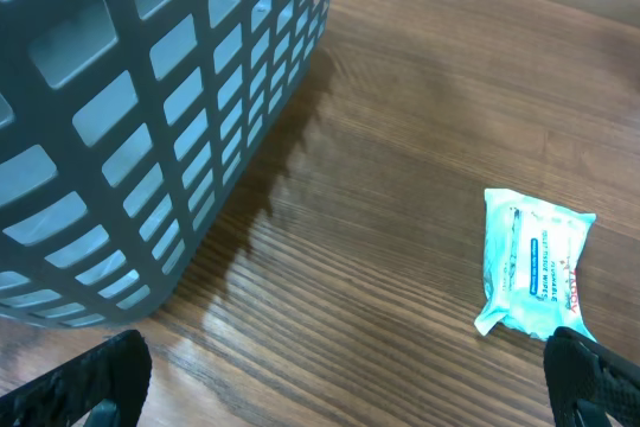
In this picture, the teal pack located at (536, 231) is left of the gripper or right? right
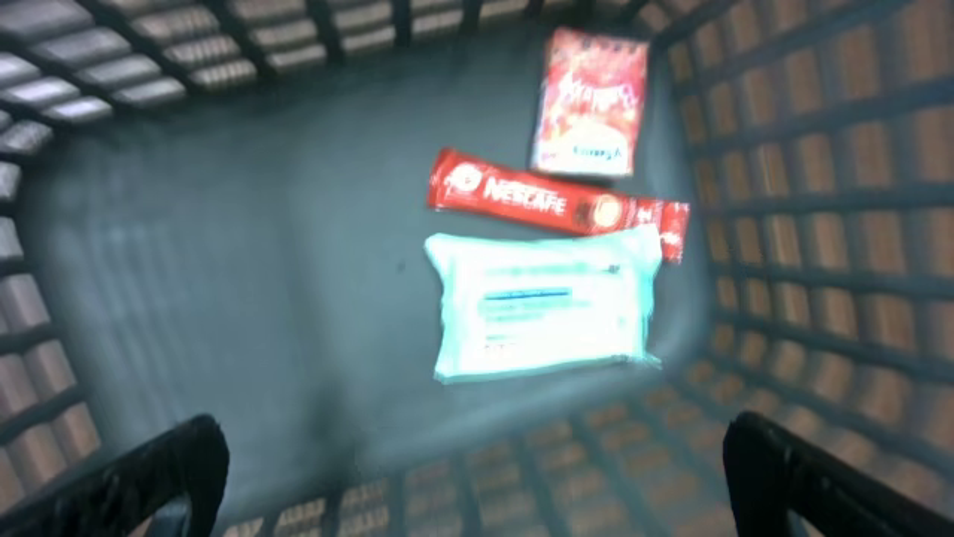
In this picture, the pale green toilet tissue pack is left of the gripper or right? right
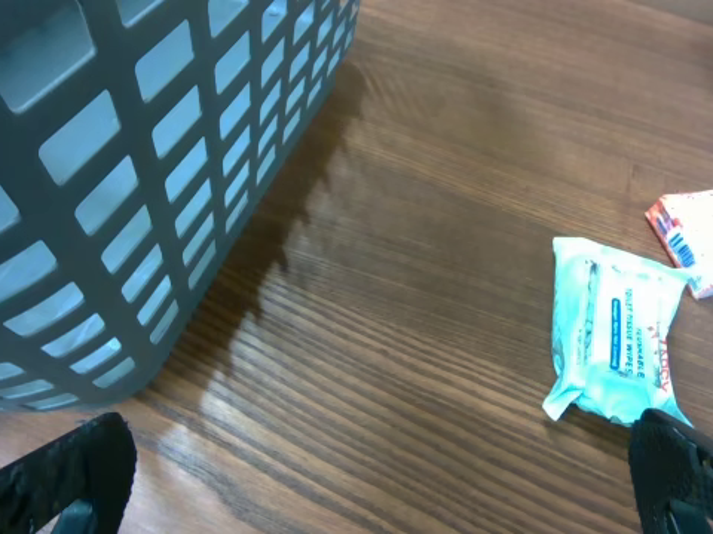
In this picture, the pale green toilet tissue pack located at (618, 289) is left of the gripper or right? right
